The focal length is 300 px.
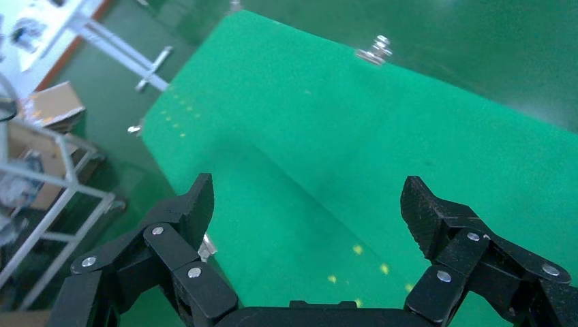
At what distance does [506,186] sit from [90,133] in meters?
4.236

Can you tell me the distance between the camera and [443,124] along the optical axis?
1.825ft

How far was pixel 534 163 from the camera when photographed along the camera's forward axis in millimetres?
462

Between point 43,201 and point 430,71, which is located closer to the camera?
point 430,71

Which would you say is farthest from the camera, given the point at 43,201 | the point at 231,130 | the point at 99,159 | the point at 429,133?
the point at 99,159

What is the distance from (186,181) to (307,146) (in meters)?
0.445

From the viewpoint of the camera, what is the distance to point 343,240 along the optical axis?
1.936 feet

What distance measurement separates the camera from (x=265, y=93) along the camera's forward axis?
2.866 feet

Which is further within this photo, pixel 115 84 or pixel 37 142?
pixel 115 84

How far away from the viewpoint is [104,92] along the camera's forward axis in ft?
12.549

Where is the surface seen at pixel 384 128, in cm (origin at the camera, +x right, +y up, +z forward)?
(19.6, 8.0, 62.1)

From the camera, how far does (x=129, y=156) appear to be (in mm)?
2936

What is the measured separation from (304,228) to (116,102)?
370.8cm

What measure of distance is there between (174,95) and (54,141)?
2469 millimetres

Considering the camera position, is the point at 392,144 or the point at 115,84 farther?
the point at 115,84

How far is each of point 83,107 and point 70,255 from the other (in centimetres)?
220.9

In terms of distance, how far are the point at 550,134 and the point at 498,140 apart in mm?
68

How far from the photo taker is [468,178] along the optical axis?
1.657 feet

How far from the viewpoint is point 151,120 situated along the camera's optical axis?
120.8 centimetres

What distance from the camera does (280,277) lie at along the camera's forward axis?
638 millimetres

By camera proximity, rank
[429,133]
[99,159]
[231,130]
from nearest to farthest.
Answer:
[429,133]
[231,130]
[99,159]

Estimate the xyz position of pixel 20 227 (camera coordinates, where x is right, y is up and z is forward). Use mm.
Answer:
(-2255, -511, 2457)

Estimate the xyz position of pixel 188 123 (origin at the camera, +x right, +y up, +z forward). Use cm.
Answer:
(-36.3, 15.3, 105.1)
